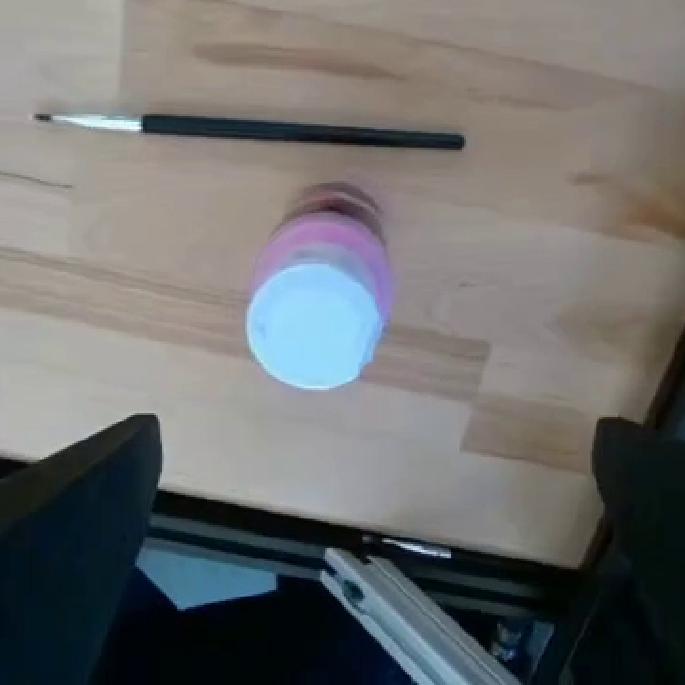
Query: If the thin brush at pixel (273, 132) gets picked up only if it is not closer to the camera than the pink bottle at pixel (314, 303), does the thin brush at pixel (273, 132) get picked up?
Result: yes
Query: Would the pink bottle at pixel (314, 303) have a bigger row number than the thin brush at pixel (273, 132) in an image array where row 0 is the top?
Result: yes
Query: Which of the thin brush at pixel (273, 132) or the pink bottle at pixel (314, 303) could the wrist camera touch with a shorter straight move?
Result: the pink bottle
